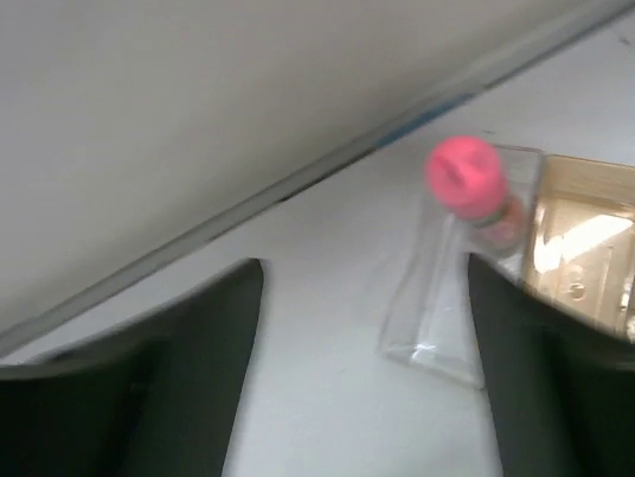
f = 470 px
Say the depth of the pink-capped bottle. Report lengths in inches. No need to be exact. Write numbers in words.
ten inches

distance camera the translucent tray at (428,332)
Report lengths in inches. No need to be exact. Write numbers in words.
fifteen inches

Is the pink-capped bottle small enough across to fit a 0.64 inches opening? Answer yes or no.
no

